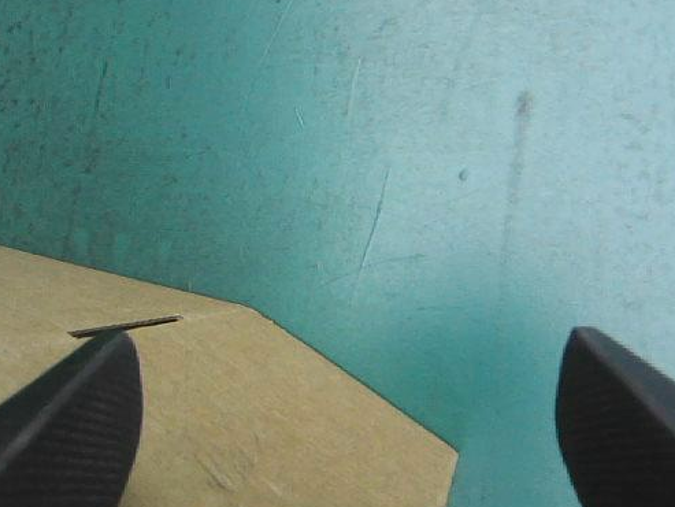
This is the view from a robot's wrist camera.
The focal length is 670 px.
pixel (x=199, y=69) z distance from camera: 31 centimetres
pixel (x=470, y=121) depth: 28 centimetres
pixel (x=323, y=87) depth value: 29 centimetres
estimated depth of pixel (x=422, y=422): 28 centimetres
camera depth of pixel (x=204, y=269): 30 centimetres
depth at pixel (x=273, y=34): 30 centimetres
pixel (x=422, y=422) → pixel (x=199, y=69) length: 18 centimetres
